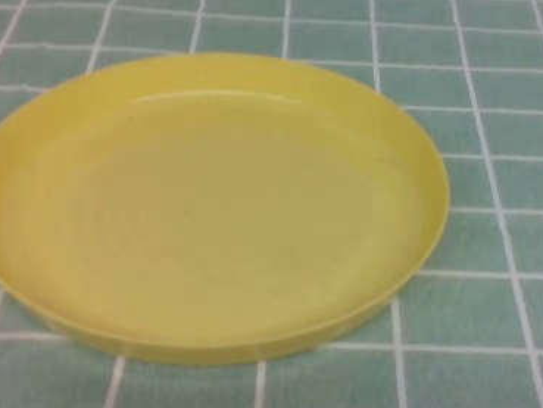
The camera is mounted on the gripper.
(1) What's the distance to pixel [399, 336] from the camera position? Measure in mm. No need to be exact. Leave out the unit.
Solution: 333
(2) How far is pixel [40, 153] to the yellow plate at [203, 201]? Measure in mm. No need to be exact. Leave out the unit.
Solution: 78
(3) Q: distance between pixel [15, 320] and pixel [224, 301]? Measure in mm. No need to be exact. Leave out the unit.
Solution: 76
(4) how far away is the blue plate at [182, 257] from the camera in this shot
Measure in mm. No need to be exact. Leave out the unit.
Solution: not in frame
